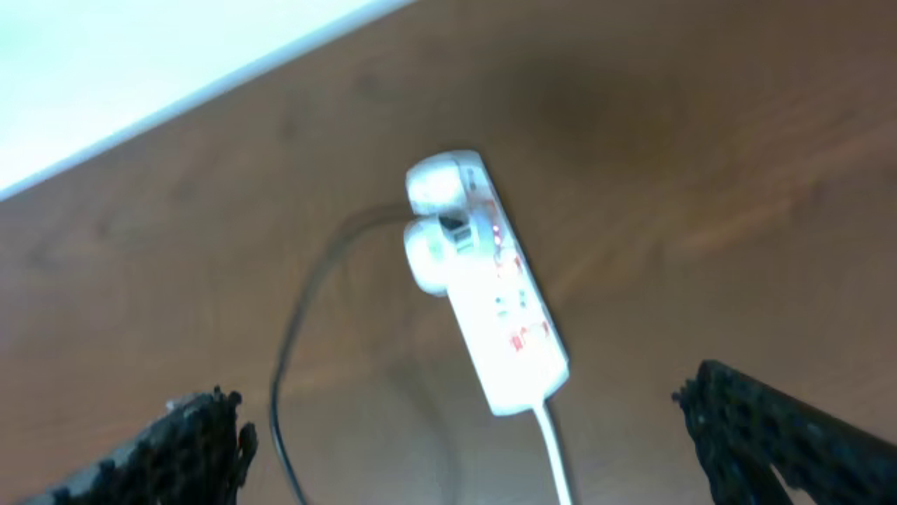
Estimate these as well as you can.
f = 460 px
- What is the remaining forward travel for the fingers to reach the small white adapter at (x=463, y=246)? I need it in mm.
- 242 mm
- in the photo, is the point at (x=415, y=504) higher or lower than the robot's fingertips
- lower
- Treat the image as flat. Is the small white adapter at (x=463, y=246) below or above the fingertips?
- above
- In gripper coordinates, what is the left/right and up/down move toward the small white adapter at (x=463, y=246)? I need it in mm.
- right by 12 mm, down by 69 mm
